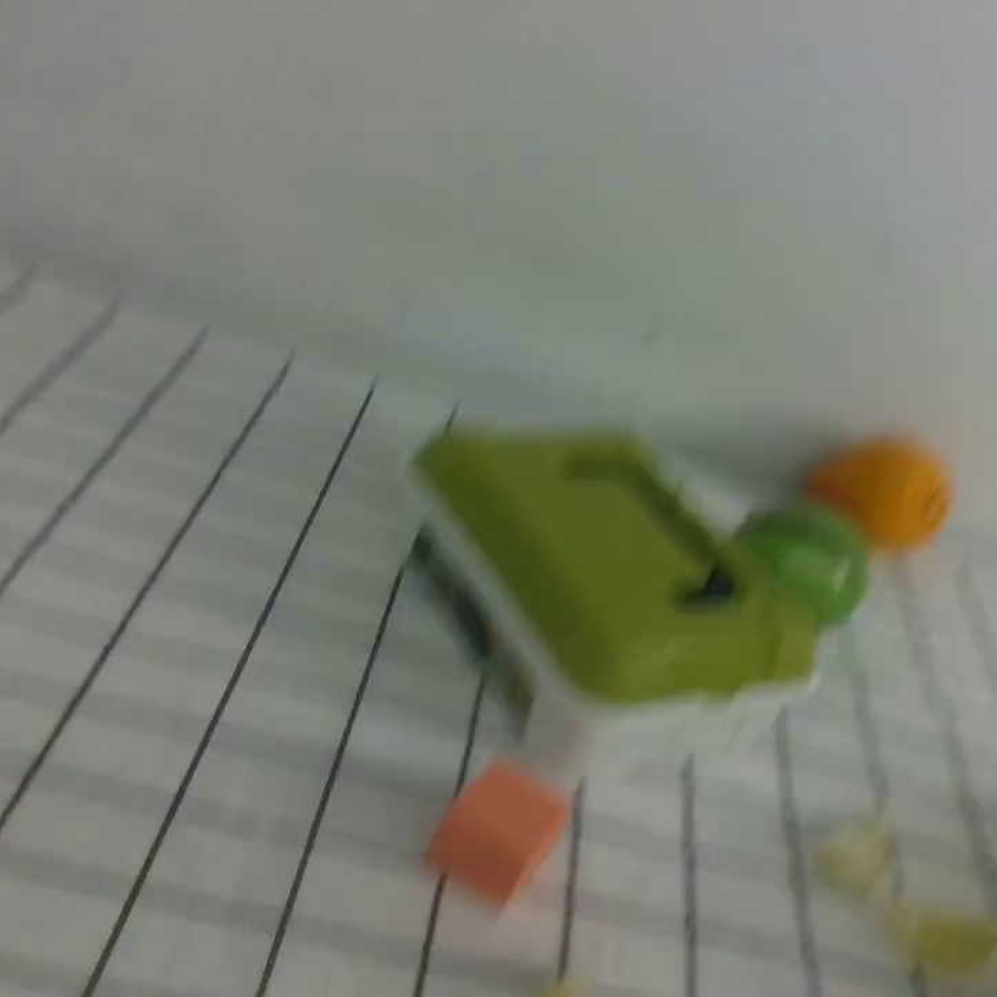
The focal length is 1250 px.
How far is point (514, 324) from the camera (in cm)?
66.3
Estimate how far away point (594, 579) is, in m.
0.426
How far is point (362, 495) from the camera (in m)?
0.554
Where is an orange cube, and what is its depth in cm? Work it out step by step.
Location: (501, 825)
Edges: (462, 885), (534, 777)
Apparent size = sqrt((534 - 462)^2 + (885 - 777)^2) = 130 px
True size: about 4.2 cm
Distance = focal length * true size / apparent size = 1250 * 4.2 / 130 = 40.4 cm
